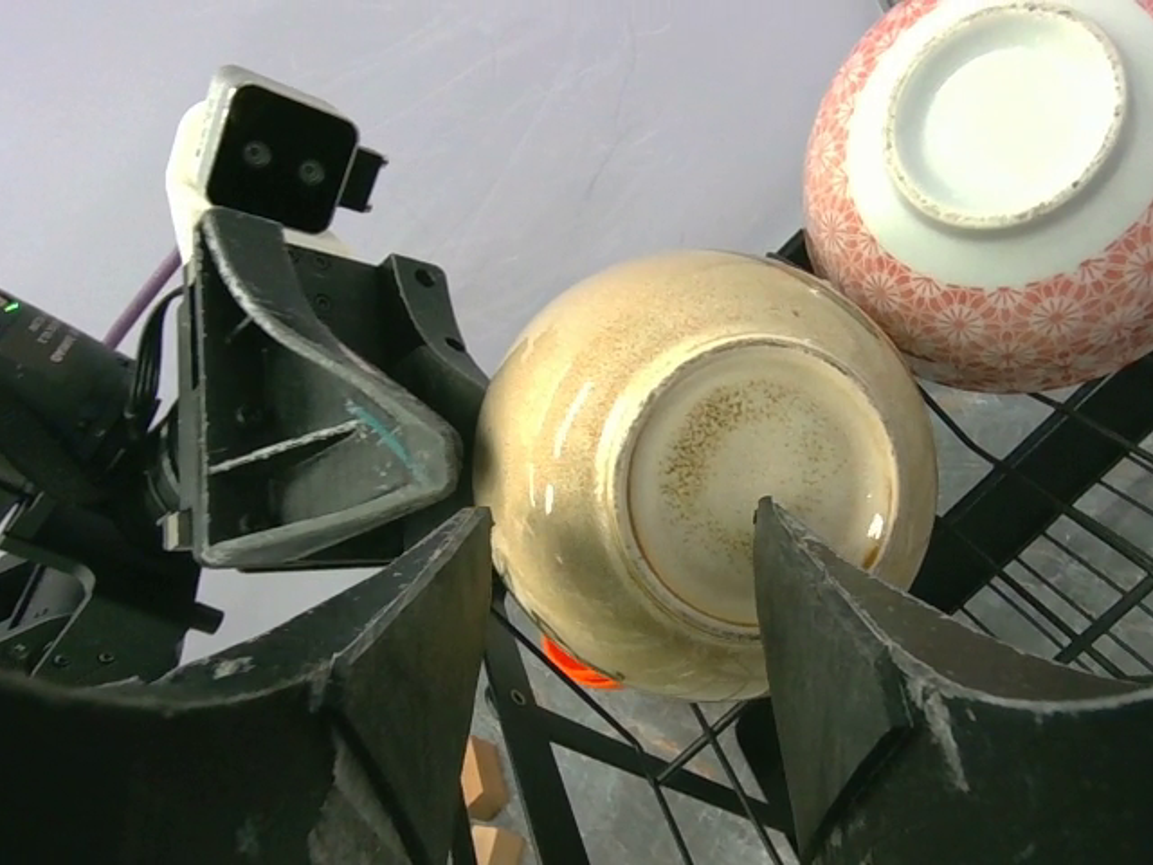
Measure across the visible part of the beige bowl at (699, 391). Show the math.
Real size ≈ 9.9 cm
Edges: (519, 601), (878, 332)
Size in the image = sqrt((878 - 519)^2 + (601 - 332)^2) = 449 px
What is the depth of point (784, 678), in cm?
11.8
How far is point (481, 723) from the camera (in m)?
0.597
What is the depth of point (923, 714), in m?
0.065
